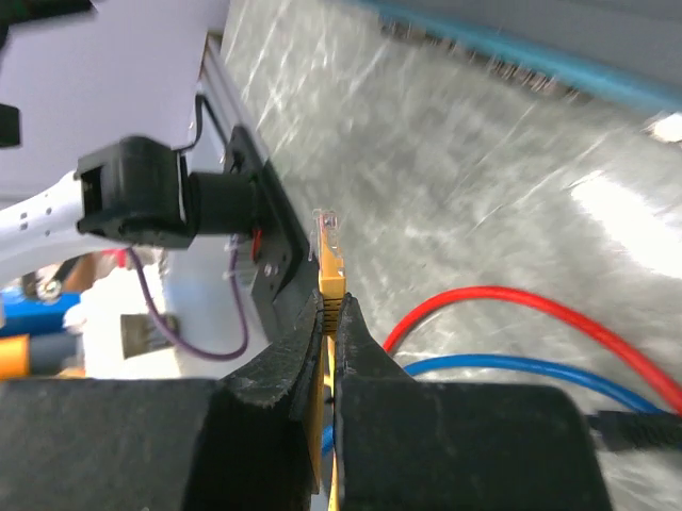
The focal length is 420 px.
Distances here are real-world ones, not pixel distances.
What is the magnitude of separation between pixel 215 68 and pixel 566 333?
0.54 m

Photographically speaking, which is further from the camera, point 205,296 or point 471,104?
point 205,296

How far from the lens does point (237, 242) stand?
0.47 m

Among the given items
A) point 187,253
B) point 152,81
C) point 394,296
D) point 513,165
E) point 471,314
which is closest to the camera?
point 513,165

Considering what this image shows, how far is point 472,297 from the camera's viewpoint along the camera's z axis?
0.21 m

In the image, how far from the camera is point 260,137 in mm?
431

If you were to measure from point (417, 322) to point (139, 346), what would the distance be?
0.65m

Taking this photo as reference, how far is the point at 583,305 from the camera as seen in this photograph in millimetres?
163

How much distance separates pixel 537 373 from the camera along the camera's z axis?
176 millimetres

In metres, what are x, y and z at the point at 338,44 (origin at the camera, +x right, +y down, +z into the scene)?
(-0.008, -0.152, 0.302)

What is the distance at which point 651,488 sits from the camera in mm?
145

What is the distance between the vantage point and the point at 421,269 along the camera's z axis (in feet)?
0.78

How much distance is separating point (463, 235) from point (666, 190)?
0.09 meters

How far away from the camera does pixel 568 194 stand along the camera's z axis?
166 millimetres

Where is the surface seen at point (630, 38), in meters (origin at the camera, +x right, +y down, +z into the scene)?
(0.073, -0.056, 0.107)

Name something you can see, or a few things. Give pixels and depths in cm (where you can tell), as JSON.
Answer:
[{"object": "plug", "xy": [329, 236], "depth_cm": 14.3}, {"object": "red cable", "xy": [512, 295]}, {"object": "blue cable", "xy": [512, 363]}, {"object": "switch port", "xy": [500, 70], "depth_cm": 19.0}]

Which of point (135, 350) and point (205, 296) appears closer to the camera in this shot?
point (205, 296)

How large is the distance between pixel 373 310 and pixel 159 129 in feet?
1.73
